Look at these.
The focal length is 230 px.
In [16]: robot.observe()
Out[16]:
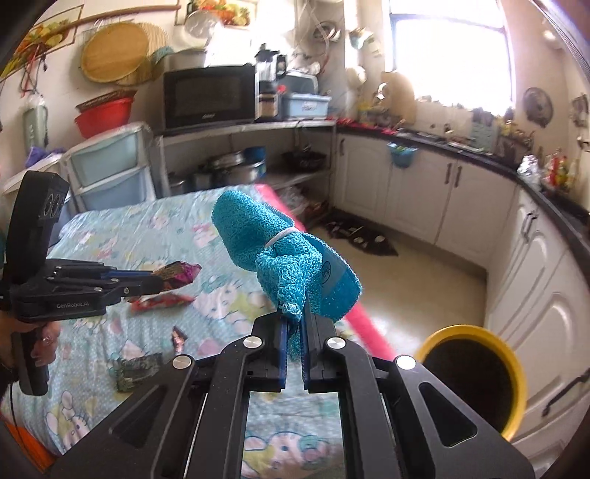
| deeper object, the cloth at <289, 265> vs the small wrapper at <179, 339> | small wrapper |
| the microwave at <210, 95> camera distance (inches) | 28.5 |
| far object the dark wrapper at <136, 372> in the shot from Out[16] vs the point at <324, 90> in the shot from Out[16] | point at <324, 90> in the shot from Out[16] |
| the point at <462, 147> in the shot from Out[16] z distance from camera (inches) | 40.5 |
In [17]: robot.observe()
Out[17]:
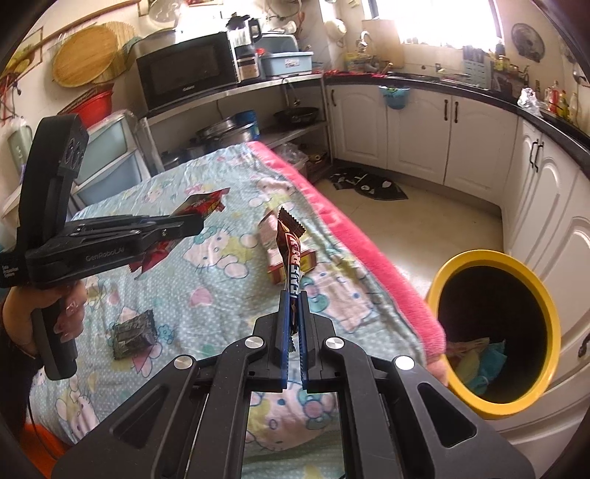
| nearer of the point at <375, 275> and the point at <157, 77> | point at <375, 275> |
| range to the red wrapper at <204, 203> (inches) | 7.2 |
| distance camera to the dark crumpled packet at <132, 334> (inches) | 7.9 |
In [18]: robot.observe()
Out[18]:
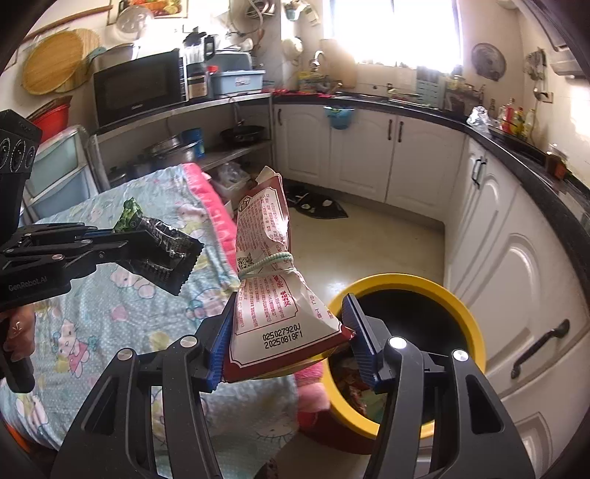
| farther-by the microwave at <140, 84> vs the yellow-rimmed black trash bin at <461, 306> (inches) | 11.8 |
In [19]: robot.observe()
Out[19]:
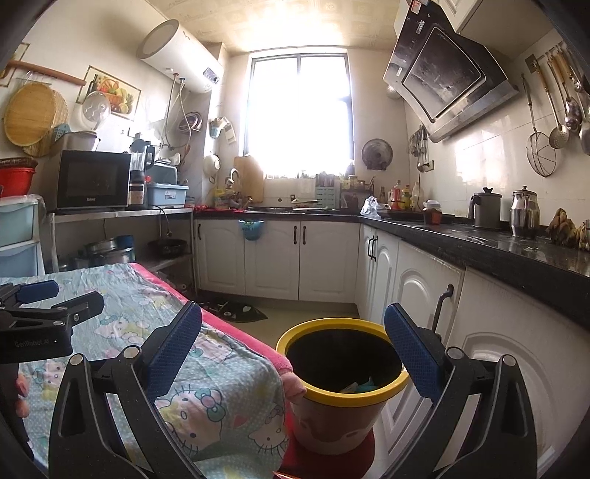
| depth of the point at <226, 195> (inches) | 79.8 |
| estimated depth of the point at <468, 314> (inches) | 10.6 |
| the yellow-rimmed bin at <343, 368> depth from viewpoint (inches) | 19.7 |
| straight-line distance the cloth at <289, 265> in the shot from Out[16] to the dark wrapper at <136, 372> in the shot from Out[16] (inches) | 9.9 |
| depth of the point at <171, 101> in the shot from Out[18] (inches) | 28.0 |
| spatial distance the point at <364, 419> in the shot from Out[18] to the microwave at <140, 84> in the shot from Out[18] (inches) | 45.7 |
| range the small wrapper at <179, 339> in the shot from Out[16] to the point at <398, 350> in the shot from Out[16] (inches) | 34.8 |
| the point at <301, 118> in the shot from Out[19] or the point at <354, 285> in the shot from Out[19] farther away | point at <301, 118> in the shot from Out[19] |
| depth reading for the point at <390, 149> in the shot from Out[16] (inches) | 45.7 |
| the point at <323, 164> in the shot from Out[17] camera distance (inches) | 60.9 |
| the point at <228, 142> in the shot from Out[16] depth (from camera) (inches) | 51.6 |
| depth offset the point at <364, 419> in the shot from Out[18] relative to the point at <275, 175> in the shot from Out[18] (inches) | 1.5 |
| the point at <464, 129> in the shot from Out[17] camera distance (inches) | 33.8 |
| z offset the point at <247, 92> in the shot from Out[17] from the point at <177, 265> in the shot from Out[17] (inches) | 38.4 |
